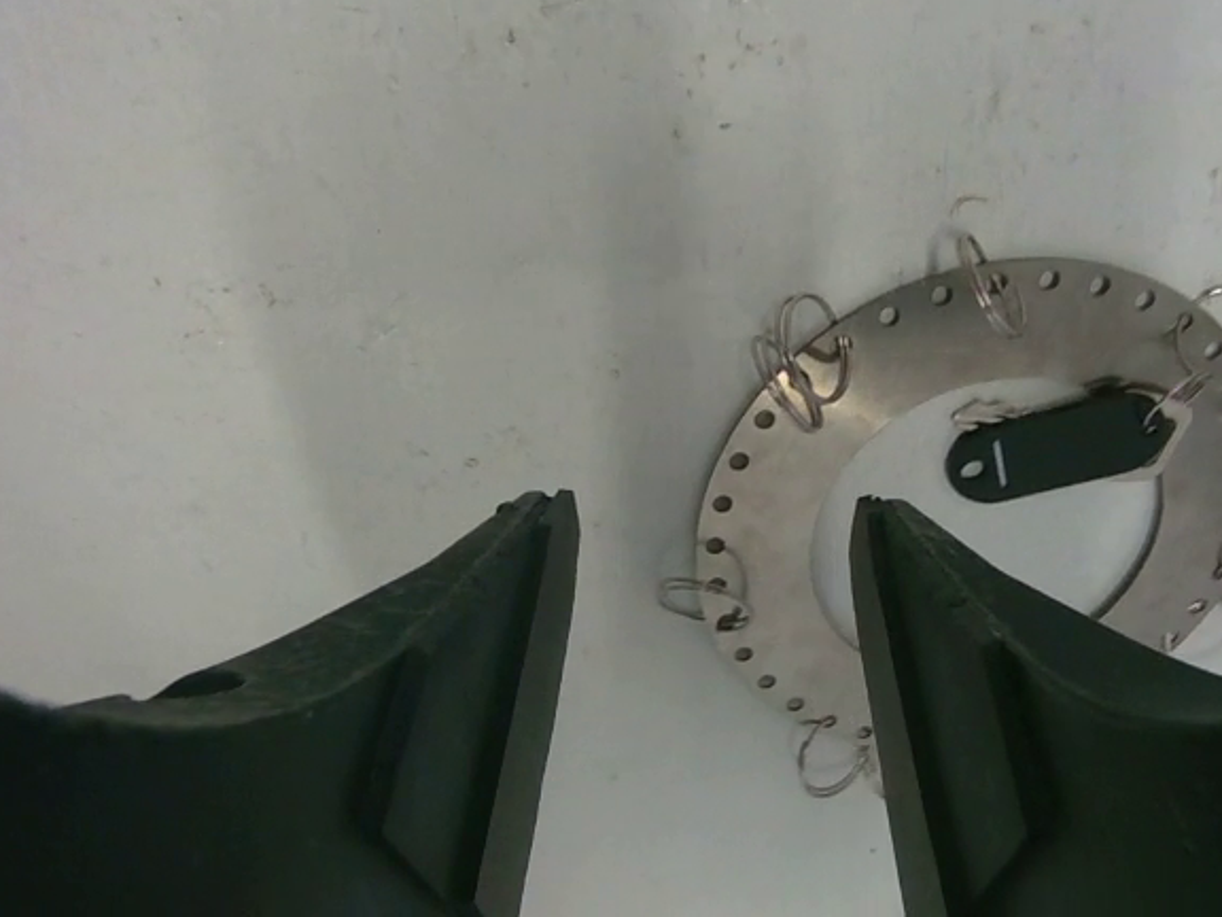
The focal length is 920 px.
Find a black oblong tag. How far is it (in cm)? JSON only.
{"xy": [1059, 453], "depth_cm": 21.0}
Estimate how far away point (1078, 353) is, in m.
0.200
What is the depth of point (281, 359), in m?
0.181
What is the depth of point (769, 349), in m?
0.192
